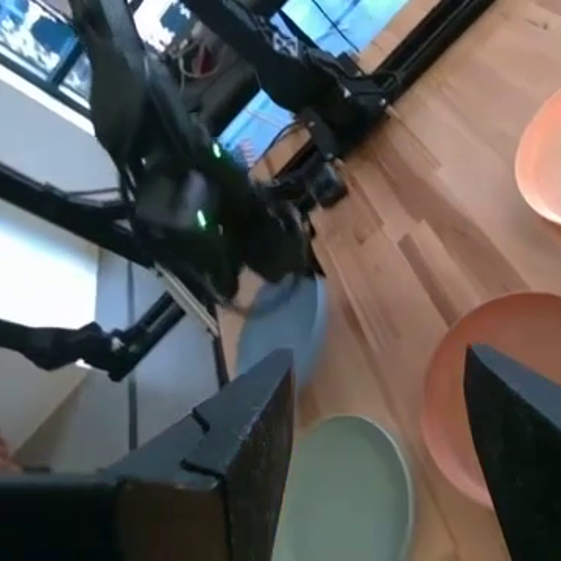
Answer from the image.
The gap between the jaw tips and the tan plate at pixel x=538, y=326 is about 38 cm.
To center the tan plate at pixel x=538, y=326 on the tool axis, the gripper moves 17 cm to the right and 14 cm down.
